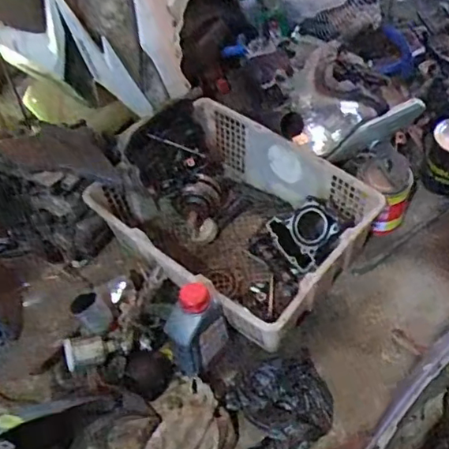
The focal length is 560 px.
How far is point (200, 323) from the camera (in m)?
0.927
